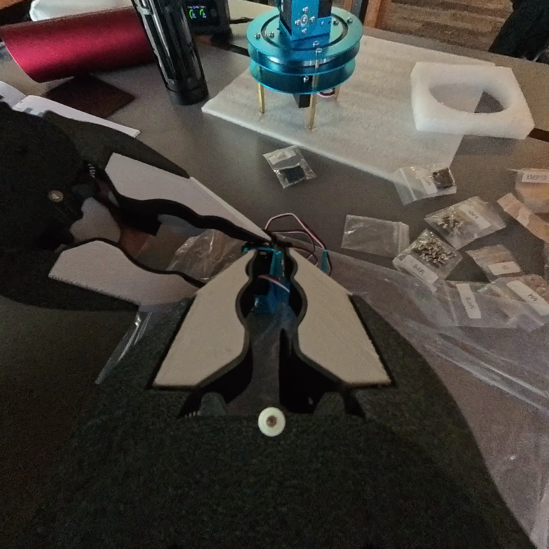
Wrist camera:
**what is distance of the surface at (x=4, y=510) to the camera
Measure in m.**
Close to 0.147 m.

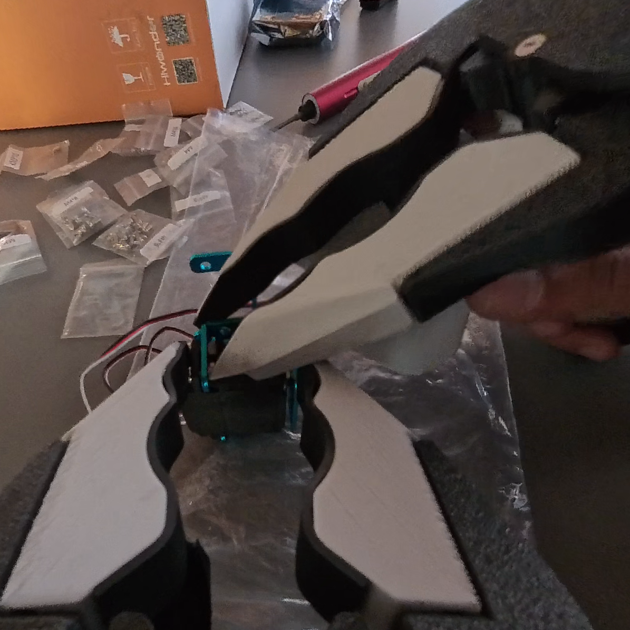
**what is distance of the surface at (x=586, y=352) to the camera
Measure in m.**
Close to 0.188 m.

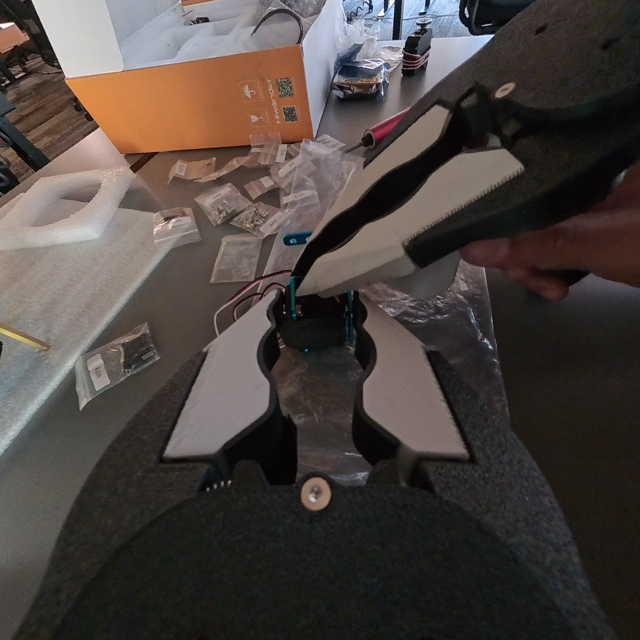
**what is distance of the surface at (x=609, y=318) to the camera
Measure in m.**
Close to 0.173 m.

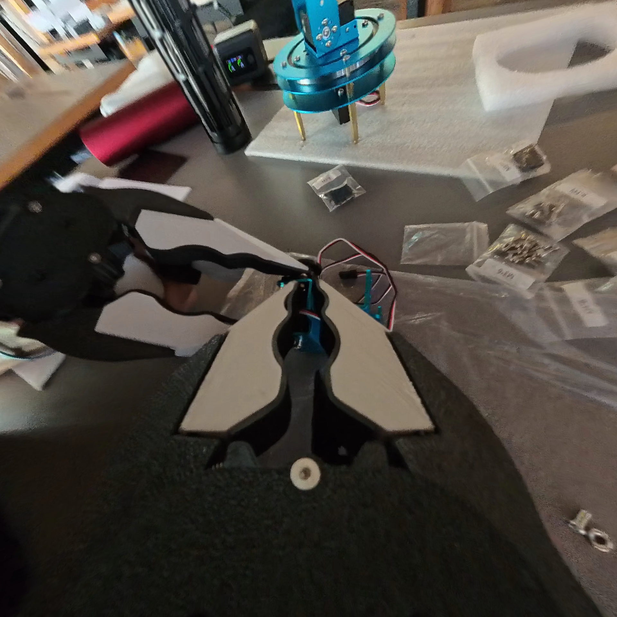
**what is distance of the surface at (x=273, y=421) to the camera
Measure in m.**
Close to 0.071 m.

